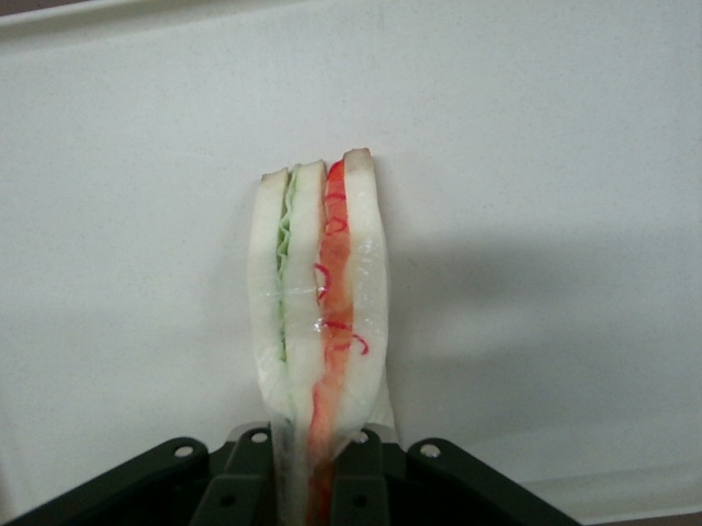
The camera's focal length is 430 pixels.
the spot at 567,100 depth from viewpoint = 18.1 cm
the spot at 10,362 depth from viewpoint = 20.9 cm
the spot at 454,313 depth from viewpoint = 19.9 cm
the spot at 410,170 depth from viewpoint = 18.8 cm
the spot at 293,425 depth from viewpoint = 12.1 cm
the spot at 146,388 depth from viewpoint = 21.0 cm
